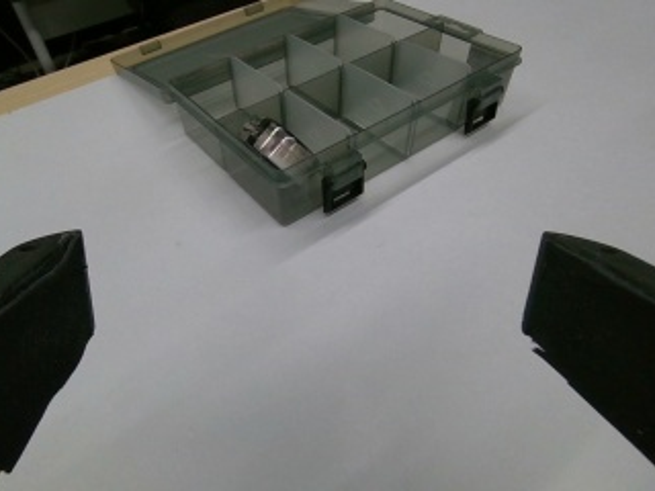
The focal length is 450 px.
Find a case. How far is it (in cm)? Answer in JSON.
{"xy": [371, 86], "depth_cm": 27.4}
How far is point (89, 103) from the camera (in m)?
0.365
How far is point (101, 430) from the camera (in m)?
0.181
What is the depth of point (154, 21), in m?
1.156
